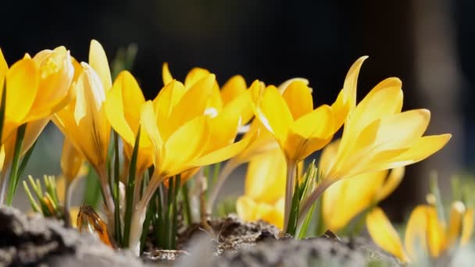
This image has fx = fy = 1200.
> How far would I have to move to get from the yellow crocus flower at (179,138) to the pale stem sheath at (142,213) in a straight line? Roughly is fine.
4 centimeters
> If you stretched a string from the yellow petal at (91,118) straight to the sunlit petal at (274,113), how long would it be? Roughly is fine.
7 centimeters
> How far are the narrow green leaf at (130,194) and the spot at (344,105) from each other? Roughly is fine.
9 centimeters
> What depth does the camera see the narrow green leaf at (130,194) at? Roughly is fine.
45 centimeters
> Give me the range from the camera to the pale stem sheath at (142,213). Roughly is fine.
45 centimeters
> How far is the spot at (169,166) to the spot at (252,192)? Roughly is fine.
17 centimeters
> Please identify which of the spot at (252,192) and the yellow crocus flower at (179,138) is nearest the camera.
the yellow crocus flower at (179,138)
> What is the depth value of the yellow petal at (91,118)? Roughly is fine.
45 centimeters
